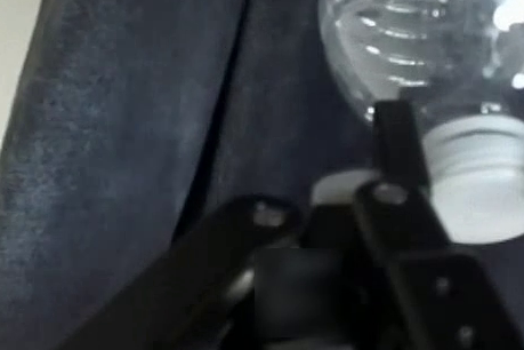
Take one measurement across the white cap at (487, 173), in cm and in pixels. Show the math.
Physical size ≈ 2.5 cm
Endpoints: (479, 116), (498, 241)
Size in the image = √((498 − 479)² + (241 − 116)²) = 126 px
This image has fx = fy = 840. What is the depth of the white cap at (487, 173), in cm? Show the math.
Depth = focal length × physical size / size in the image = 840 × 2.5 / 126 = 16.7 cm
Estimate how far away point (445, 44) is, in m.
0.17
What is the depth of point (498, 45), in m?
0.17
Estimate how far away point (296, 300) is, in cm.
11.8
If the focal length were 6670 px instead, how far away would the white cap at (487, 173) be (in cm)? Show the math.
Depth = focal length × physical size / size in the image = 6670 × 2.5 / 126 = 132.3 cm
